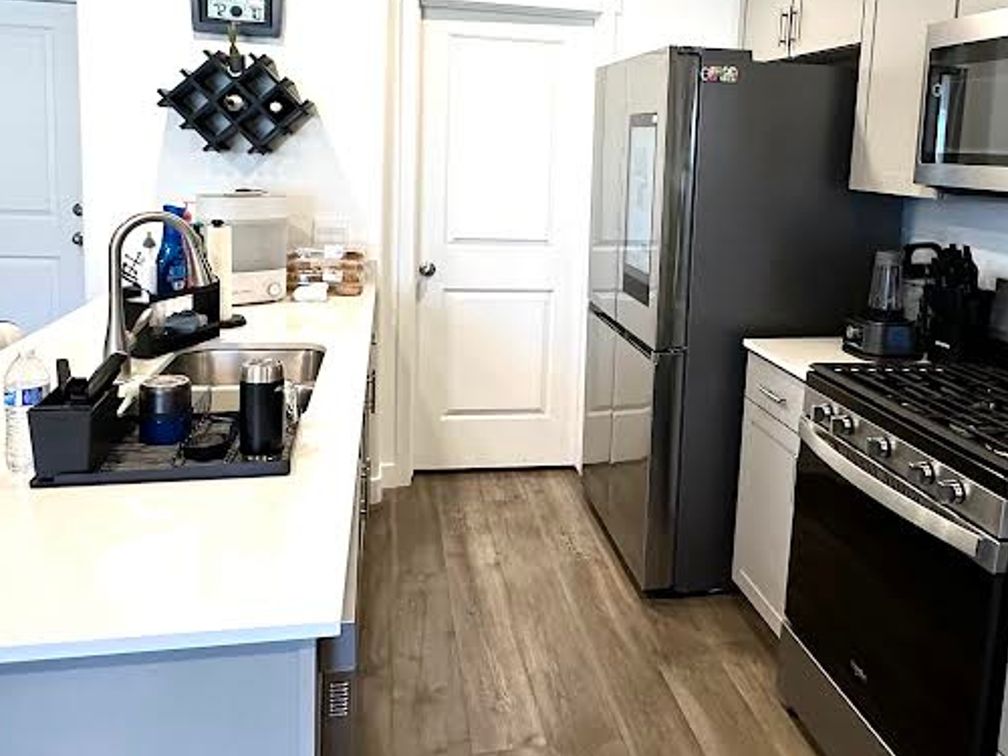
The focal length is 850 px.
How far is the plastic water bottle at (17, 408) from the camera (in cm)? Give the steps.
Endpoints: (36, 350), (10, 472)
Physical size: about 20.4 cm
Apparent size = sqrt((36 - 10)^2 + (472 - 350)^2) = 125 px
Depth = focal length * physical size / apparent size = 850 * 20.4 / 125 = 138.7 cm
